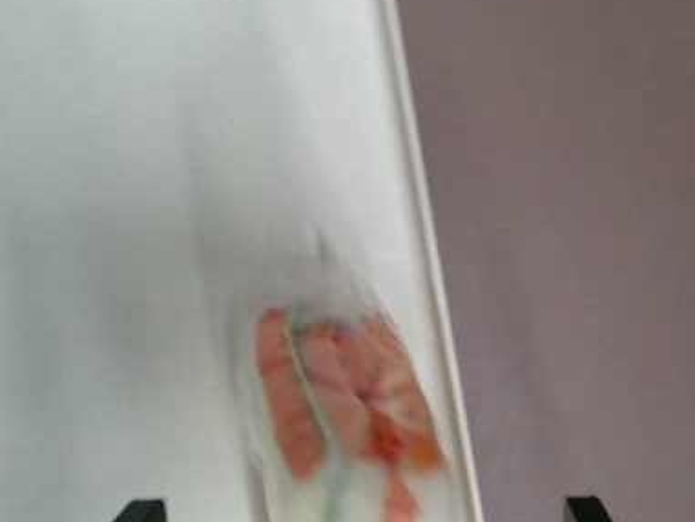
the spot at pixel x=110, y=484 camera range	27.7 cm
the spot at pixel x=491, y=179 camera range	29.0 cm
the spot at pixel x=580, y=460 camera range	28.3 cm
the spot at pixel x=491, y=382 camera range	28.5 cm
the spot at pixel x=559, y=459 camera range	28.3 cm
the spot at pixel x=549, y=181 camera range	29.1 cm
